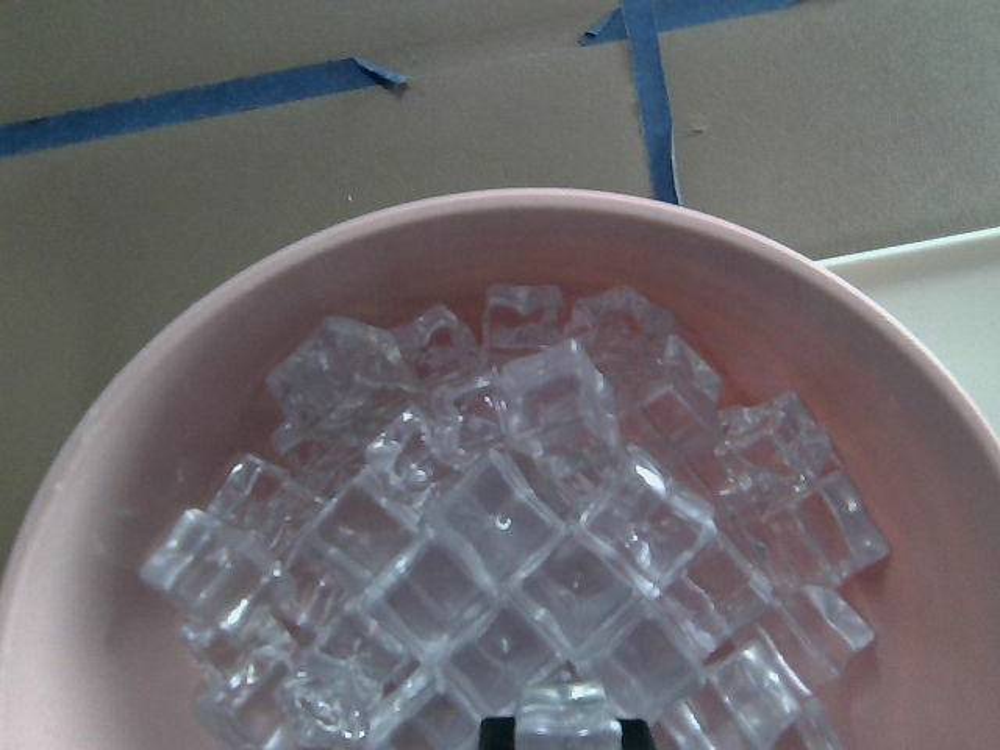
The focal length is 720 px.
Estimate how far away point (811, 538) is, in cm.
17.2
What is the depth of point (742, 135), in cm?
23.0
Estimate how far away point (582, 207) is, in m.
0.13
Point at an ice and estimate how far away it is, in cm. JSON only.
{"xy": [560, 714], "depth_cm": 14.1}
